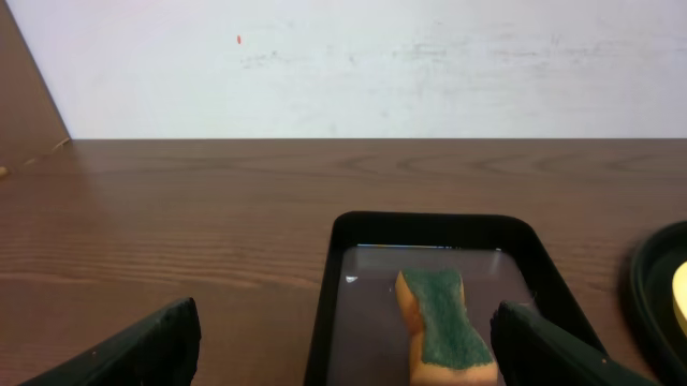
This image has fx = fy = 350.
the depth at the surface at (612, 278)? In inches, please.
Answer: 12.7in
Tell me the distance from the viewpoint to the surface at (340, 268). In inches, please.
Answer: 13.2in
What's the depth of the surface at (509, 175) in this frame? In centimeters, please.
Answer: 48.8cm
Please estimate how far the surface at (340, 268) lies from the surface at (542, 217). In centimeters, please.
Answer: 24.7cm
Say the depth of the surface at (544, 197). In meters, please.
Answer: 0.438m
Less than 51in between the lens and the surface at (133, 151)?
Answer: Yep
